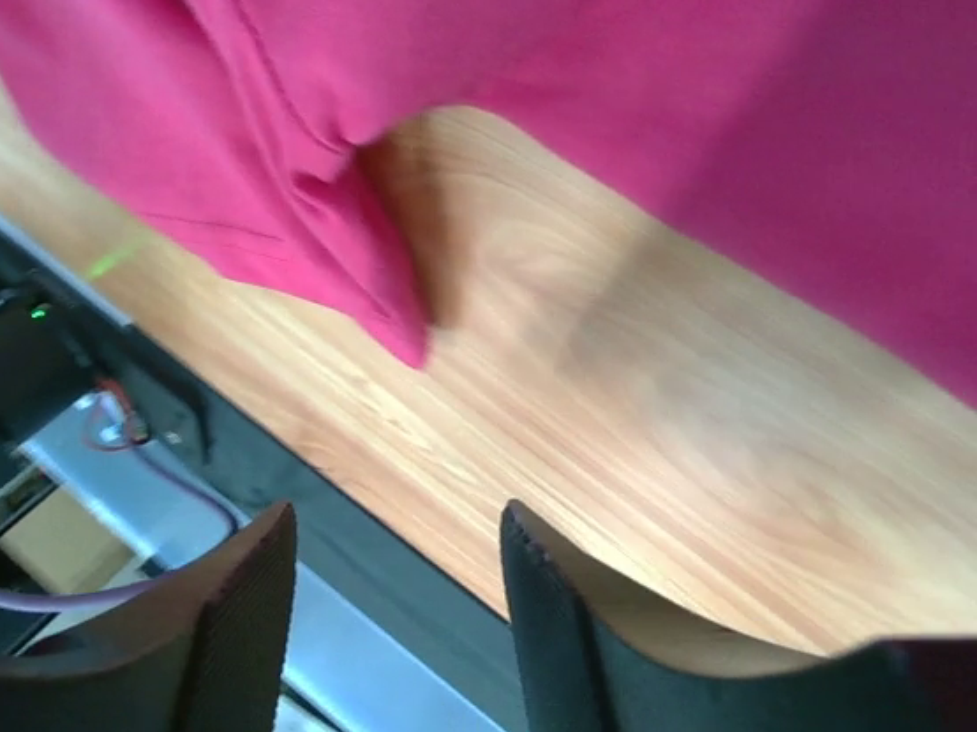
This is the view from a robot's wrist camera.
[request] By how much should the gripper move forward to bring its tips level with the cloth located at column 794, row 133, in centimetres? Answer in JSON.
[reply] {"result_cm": 1.6}
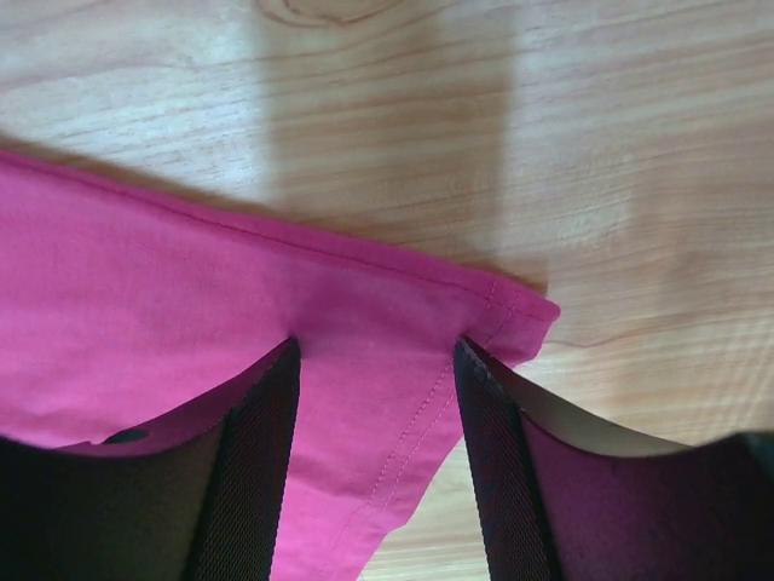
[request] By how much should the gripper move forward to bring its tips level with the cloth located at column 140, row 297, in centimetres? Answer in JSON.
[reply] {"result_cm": 0.5}
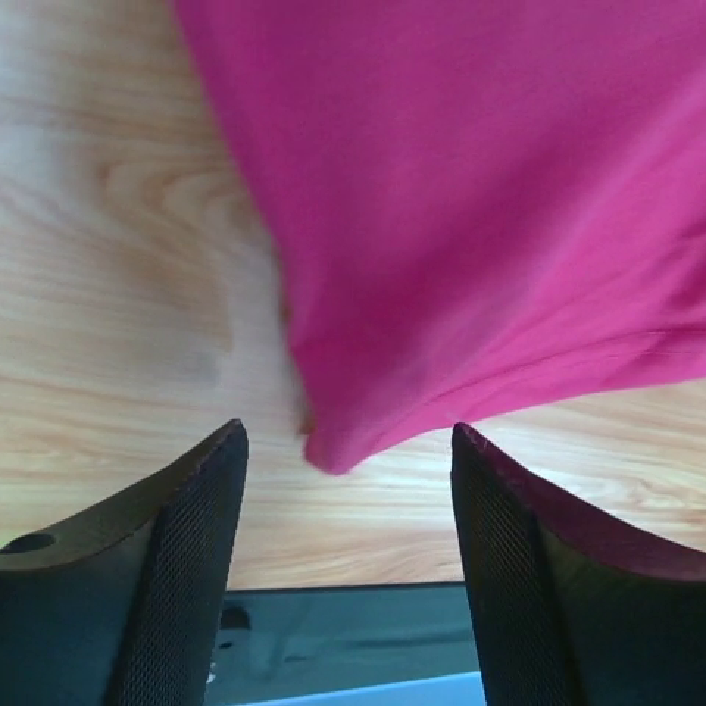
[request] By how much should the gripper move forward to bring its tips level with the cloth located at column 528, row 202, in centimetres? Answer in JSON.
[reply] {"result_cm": 3.9}
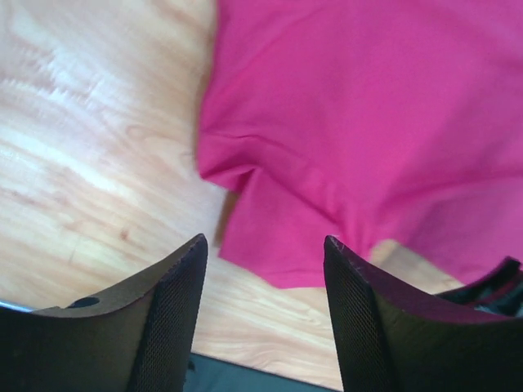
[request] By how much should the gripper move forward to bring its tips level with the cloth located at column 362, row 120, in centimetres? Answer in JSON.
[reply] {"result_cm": 15.3}
